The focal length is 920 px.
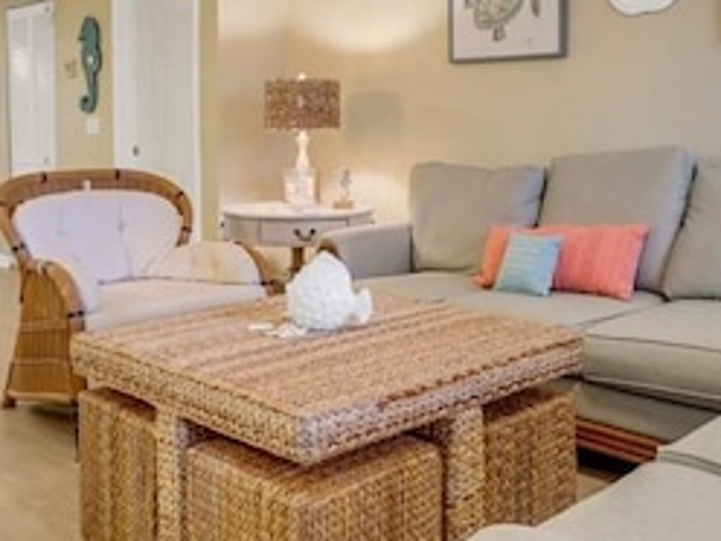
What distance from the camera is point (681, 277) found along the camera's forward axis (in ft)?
10.7

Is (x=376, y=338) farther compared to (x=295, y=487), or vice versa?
(x=376, y=338)

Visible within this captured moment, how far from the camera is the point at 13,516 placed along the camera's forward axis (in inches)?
103

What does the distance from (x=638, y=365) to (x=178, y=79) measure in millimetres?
4188

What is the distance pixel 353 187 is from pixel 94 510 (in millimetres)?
2789

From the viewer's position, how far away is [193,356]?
7.07 feet

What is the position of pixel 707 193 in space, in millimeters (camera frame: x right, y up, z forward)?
(1248, 287, 3318)

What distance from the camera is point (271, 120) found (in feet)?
14.4

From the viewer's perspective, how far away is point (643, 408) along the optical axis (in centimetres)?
277

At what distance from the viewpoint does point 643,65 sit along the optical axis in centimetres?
377

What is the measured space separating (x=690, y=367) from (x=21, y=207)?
2.33 metres

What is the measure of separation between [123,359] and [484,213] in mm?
1983

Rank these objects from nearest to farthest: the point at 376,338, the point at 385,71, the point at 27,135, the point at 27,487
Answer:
the point at 376,338 < the point at 27,487 < the point at 385,71 < the point at 27,135

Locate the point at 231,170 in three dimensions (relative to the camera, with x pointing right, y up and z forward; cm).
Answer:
(-72, 56, 502)

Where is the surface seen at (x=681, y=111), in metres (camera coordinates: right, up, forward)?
(1.30, 0.65, 3.69)

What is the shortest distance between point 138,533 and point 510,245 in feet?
5.79

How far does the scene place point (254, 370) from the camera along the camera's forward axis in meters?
2.04

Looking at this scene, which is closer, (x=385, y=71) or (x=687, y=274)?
(x=687, y=274)

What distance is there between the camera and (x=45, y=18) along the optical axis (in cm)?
633

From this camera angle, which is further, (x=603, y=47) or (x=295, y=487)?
(x=603, y=47)

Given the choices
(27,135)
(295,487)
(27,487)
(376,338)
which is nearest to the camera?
(295,487)

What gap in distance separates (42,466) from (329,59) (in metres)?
2.75

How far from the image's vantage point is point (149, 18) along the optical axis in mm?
5792
